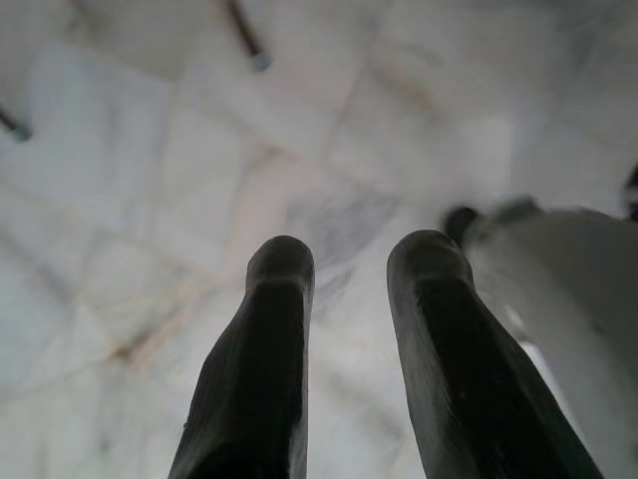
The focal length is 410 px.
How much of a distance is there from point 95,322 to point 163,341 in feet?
0.468

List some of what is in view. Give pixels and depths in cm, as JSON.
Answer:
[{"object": "pale marble floor tiles", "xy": [150, 150], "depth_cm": 66.5}]

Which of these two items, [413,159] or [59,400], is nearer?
[413,159]

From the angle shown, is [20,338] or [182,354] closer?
[182,354]

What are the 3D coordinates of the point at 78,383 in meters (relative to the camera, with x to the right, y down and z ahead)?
(-0.468, 0.279, 0.776)

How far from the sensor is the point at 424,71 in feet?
1.855

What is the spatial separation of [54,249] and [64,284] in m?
0.067

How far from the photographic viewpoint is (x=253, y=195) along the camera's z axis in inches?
24.99

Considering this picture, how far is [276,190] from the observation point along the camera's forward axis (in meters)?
0.627

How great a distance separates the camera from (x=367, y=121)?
1.927 feet

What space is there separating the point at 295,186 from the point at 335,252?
0.119 m

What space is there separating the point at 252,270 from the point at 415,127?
1.753ft

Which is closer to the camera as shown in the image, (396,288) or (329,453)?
(396,288)

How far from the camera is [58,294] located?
752mm

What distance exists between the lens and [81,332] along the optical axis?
0.751 metres

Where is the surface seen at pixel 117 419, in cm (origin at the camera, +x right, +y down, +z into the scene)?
(-39.1, 34.6, 77.2)

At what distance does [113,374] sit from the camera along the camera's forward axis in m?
0.752

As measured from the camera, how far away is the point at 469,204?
1.904 feet
